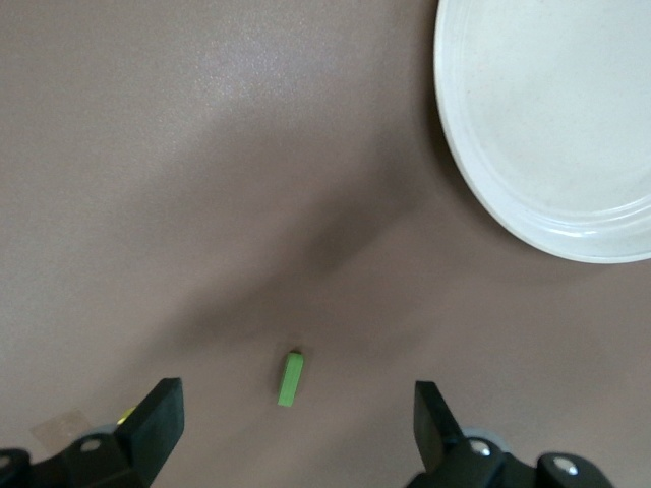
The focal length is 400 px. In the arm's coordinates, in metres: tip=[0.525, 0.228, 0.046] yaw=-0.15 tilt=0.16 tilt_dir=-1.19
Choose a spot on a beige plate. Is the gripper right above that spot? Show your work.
Beige plate: pixel (549, 132)
Going straight down, the gripper lands at: (299, 330)
Offset right in the image: about 0.125 m
Offset up in the image: about 0.103 m
Image right, in the arm's axes = (cos(yaw), sin(yaw)) = (cos(-0.15), sin(-0.15)) = (0.989, -0.149)
Image up, in the arm's axes = (-sin(yaw), cos(yaw)) = (0.149, 0.989)
Move = offset right * image right + offset up * image up = 0.125 * (0.989, -0.149) + 0.103 * (0.149, 0.989) = (0.139, 0.083) m
Target = tip + move = (0.525, 0.228) + (0.139, 0.083) = (0.664, 0.311) m
Distance to move = sqrt(0.139^2 + 0.083^2) = 0.162 m
Lined up (within 0.02 m)? 0.162 >= 0.02, so no
